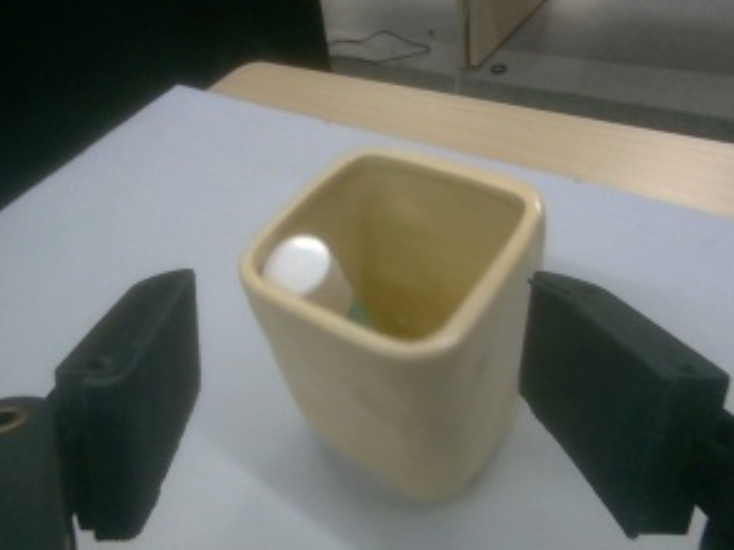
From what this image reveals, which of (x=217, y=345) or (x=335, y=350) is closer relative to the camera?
(x=335, y=350)

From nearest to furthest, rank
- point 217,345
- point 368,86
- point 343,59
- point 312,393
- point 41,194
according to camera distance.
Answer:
point 312,393 < point 217,345 < point 41,194 < point 368,86 < point 343,59

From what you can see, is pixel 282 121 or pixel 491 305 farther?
pixel 282 121

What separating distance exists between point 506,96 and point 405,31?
0.614m

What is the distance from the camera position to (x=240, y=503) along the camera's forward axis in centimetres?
24.0

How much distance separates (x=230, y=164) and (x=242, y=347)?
18.4cm

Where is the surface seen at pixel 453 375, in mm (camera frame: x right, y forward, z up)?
(24, 160, -29)

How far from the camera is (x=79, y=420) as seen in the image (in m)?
0.063

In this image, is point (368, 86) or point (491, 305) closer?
point (491, 305)

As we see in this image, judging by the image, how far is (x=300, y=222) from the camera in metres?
0.202

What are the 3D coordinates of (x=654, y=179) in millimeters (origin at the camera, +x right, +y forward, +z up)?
(186, 374, 62)

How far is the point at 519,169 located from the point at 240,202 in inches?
7.59

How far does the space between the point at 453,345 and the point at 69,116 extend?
4.023 feet

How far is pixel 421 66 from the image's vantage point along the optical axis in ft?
6.112

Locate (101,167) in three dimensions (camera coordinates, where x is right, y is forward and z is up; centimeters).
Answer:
(-23.0, 45.2, 9.4)

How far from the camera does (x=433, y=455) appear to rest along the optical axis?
0.629ft

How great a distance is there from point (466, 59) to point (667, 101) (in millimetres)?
580

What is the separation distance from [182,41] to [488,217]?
1.279 meters

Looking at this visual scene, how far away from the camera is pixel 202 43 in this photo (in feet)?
4.207

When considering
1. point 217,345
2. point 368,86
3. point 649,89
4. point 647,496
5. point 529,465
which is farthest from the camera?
point 649,89

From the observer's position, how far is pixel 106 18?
110.8 cm

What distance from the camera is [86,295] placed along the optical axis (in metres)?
0.346

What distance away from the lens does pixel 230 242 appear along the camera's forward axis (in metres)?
0.361
